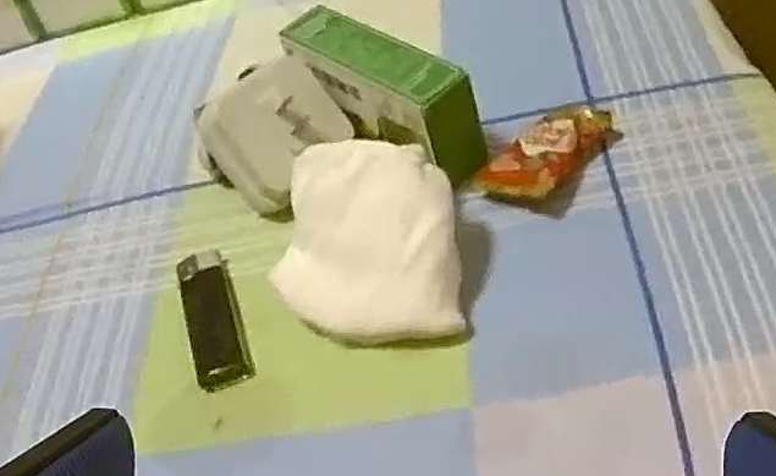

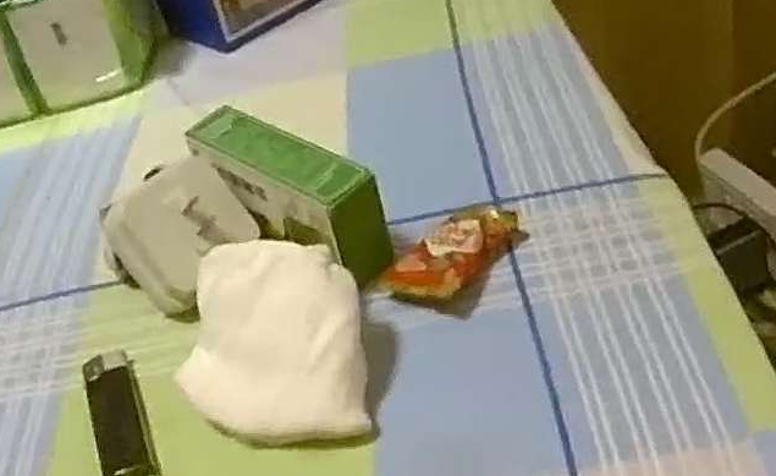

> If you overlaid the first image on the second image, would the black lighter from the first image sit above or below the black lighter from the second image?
above
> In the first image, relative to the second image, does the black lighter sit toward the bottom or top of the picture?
top
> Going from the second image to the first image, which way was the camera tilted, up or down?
down
